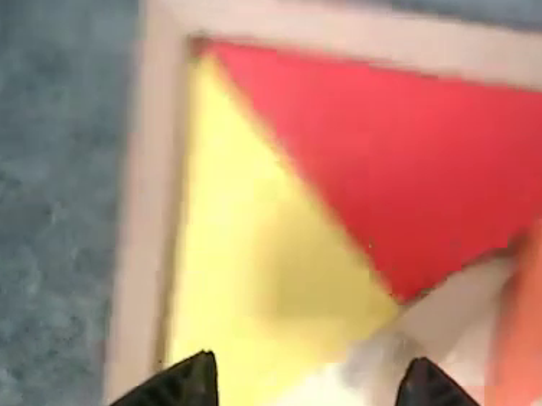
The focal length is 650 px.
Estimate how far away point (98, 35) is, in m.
0.141
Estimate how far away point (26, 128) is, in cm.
14.5
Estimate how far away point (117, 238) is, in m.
0.150
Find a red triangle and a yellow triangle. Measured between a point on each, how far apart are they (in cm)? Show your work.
Red triangle: pixel (434, 169), depth ≈ 13.3 cm
Yellow triangle: pixel (277, 292), depth ≈ 14.1 cm
Offset in the image plane ≈ 4.1 cm
Depth offset = 14.1 − 13.3 = 0.8 cm
Distance = √(offset in the image plane² + depth offset²) = √(4.1² + 0.8²) = 4.2 cm
